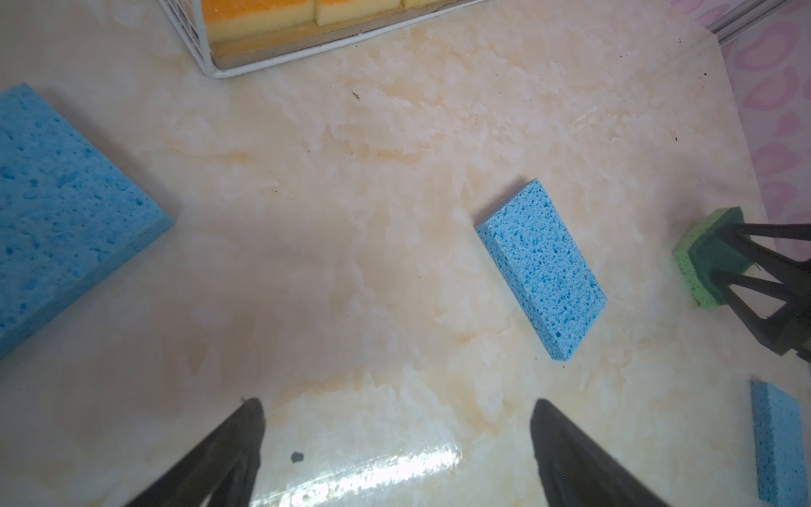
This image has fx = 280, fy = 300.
Prompt: If the green sponge at (702,254) is tapped gently on its left side as the camera sees it, so it shifts a bit, are the blue sponge at (528,240) and the green sponge at (702,254) closer together or further apart afterwards?
Response: further apart

Prompt: After releasing the green sponge at (702,254), which way in the camera image should the wrist move to get to the blue sponge at (528,240), right or left?
Response: left

